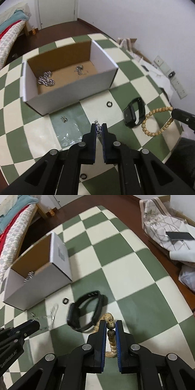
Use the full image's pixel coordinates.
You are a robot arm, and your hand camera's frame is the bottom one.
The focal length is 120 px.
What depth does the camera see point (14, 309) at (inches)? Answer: Roughly 12.0 inches
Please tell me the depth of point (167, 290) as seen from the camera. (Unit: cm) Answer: Roughly 17.0 centimeters
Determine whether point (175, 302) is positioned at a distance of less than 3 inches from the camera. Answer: No
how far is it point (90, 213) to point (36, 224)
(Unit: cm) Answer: Roughly 211.1 centimeters
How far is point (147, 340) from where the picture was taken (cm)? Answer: Roughly 15.4 centimeters
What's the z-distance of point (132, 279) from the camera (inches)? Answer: Roughly 7.9 inches
